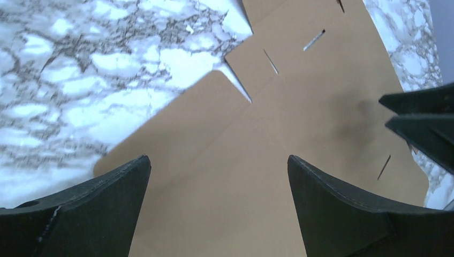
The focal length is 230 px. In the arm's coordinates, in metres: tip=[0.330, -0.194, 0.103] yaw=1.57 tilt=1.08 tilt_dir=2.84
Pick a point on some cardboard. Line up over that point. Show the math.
Cardboard: pixel (218, 141)
Going straight down, the gripper lands at: (176, 161)
Error right in the picture ≈ 0.044 m
Error up in the picture ≈ 0.020 m
Picture right, in the arm's axes = (cos(yaw), sin(yaw)) = (cos(1.57), sin(1.57)) = (0.001, 1.000)
Picture up, in the arm's axes = (-sin(yaw), cos(yaw)) = (-1.000, 0.001)
Move = error right × picture right + error up × picture up = 0.044 × (0.001, 1.000) + 0.020 × (-1.000, 0.001) = (-0.020, 0.044) m
Target = tip + move = (0.330, -0.194) + (-0.020, 0.044) = (0.310, -0.150) m
Distance to move = √((-0.020)² + 0.044²) = 0.048 m
Lined up before moving (within 0.02 m)? 0.048 ≥ 0.02, so no
